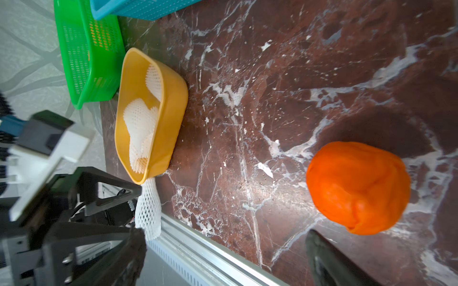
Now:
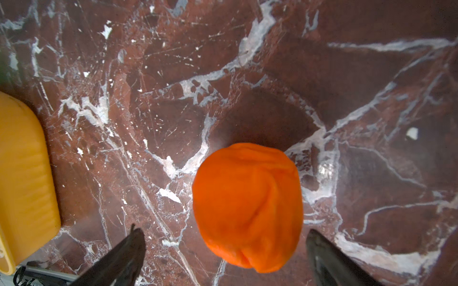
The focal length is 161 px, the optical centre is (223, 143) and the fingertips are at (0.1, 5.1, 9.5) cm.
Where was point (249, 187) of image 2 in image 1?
[372, 165]
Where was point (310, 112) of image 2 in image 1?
[430, 135]
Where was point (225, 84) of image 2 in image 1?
[351, 98]
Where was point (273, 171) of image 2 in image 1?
[393, 162]
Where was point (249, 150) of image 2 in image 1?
[368, 146]
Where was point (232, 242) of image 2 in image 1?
[349, 196]
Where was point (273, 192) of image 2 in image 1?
[392, 173]
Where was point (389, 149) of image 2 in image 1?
out of view
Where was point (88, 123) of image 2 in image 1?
[222, 103]
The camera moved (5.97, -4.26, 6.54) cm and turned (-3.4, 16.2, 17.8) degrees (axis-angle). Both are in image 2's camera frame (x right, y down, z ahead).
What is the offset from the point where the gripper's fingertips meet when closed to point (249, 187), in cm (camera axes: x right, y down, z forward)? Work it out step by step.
In image 1: (372, 165)
Lens distortion: small
With the camera's turn undone = (372, 165) rotated by (3.4, -16.2, -17.8) degrees = (303, 120)
Disparity in y = 120 − 187 = -67 px
Pixels from centre = 120 − 143 = -23 px
Depth = (focal length × move down − pixels from centre × move ahead) ÷ disparity = (161 × (-4.26) − (-23) × 6.54) ÷ (-67) = (-685.86 − (-150.42)) ÷ (-67) = -535.44 ÷ (-67) = 8.0 cm
Right of the camera ≈ 1.3 cm
Down from the camera ≈ 2.0 cm
Offset = (right, down, depth) − fingertips = (1.3, 2.0, 8.0) − (0.1, 5.1, 9.5) = (1.2, -3.1, -1.5) cm
Would closing now pinch that exact spot? no
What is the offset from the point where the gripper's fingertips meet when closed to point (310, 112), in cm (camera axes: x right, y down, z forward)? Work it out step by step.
In image 1: (430, 135)
Lens distortion: small
With the camera's turn undone = (430, 135) rotated by (3.4, -16.2, -17.8) degrees = (332, 86)
Disparity in y = 86 − 112 = -26 px
Pixels from centre = 86 − 143 = -57 px
Depth = (focal length × move down − pixels from centre × move ahead) ÷ disparity = (161 × (-4.26) − (-57) × 6.54) ÷ (-26) = (-685.86 − (-372.78)) ÷ (-26) = -313.08 ÷ (-26) = 12.0 cm
Right of the camera = (x − centre x) × depth ÷ focal length = (310 − 223) × 12.0 ÷ 161 = 6.5 cm
Down from the camera = (y − centre y) × depth ÷ focal length = (112 − 143) × 12.0 ÷ 161 = -2.3 cm
Offset = (right, down, depth) − fingertips = (6.5, -2.3, 12.0) − (0.1, 5.1, 9.5) = (6.4, -7.4, 2.5) cm
Would closing now pinch that exact spot? no
